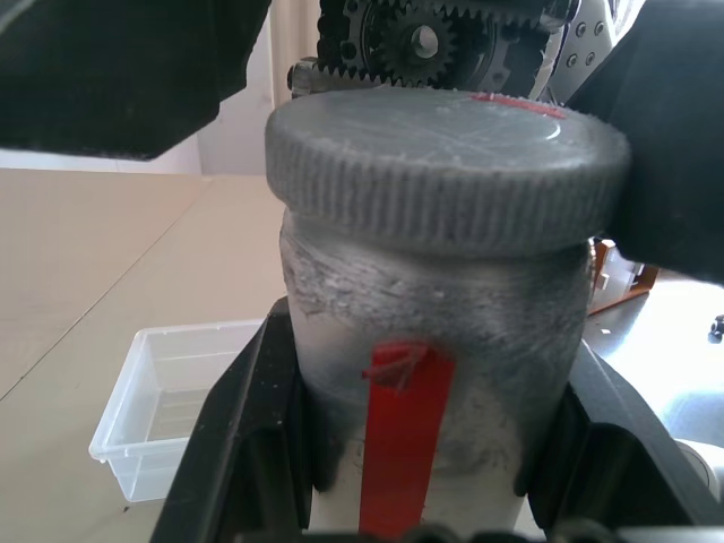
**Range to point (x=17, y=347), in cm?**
33.4cm.

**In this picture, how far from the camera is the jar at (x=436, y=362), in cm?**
5.5cm.

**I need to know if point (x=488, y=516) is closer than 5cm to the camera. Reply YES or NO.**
NO.

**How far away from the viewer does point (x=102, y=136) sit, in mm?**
84mm.

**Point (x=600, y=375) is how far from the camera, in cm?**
6.8cm.

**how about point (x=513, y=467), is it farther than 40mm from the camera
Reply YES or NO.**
YES.

